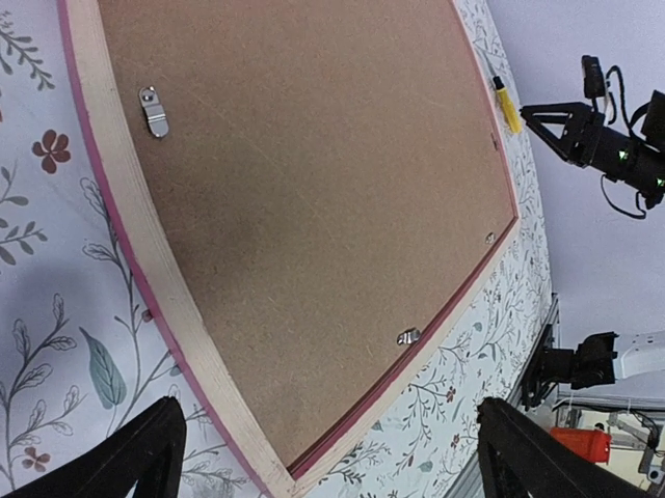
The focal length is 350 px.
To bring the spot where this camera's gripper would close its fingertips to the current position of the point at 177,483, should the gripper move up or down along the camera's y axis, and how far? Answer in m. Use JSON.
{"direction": "down", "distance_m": 0.020}

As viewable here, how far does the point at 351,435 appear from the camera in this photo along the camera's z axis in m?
0.18

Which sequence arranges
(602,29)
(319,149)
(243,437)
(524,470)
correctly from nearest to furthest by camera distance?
(524,470) → (243,437) → (319,149) → (602,29)

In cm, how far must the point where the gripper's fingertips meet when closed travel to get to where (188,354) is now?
6.4

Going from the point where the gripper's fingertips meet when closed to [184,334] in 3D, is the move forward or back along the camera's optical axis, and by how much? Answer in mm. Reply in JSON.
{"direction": "forward", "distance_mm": 31}

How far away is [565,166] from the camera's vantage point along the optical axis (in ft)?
1.90

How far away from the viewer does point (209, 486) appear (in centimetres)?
14.0

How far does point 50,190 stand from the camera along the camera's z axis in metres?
0.11

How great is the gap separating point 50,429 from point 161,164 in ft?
0.39

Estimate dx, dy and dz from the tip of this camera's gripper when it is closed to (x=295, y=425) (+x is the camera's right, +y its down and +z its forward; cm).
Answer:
(-1.8, 4.2, 7.1)

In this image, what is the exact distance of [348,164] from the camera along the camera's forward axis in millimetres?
204

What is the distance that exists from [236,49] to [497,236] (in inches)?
12.91

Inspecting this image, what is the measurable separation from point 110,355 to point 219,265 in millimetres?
61

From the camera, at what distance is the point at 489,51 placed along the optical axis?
1.592 feet

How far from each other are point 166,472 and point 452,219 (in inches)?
10.77

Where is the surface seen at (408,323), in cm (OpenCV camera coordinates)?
(5.5, 5.5, 23.6)

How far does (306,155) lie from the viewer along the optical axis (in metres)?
0.18

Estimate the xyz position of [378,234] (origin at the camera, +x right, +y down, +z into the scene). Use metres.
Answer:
(0.031, -0.006, 0.219)

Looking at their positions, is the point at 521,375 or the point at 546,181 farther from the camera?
the point at 546,181

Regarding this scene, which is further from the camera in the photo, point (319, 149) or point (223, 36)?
point (319, 149)

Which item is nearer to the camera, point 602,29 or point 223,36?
point 223,36

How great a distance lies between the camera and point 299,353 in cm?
17.1

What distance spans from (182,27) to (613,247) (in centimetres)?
77.8

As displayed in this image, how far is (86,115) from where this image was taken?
10.5cm

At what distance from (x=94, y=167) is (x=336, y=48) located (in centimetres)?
16.2

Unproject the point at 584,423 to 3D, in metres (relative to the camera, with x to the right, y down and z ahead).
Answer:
(1.002, 0.707, 1.016)

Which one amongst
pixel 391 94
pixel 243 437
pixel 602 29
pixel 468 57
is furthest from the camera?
pixel 602 29
